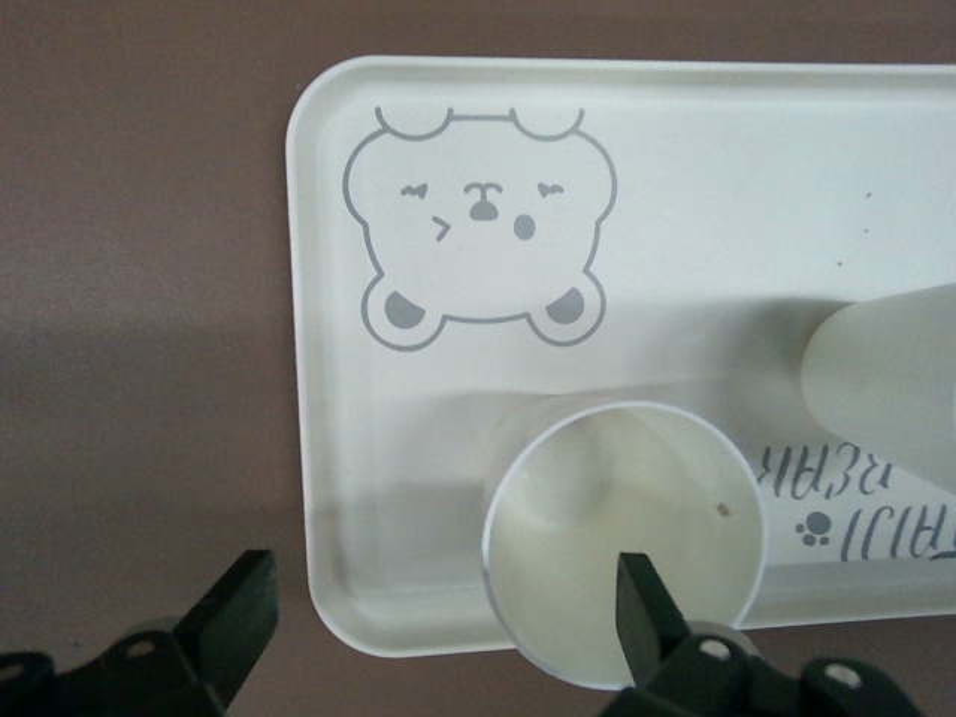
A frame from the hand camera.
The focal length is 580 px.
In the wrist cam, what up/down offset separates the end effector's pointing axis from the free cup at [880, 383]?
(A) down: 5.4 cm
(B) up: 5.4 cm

B

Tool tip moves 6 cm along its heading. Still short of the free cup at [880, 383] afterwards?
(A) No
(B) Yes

A

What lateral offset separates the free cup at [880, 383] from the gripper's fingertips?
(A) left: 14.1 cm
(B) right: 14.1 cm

B

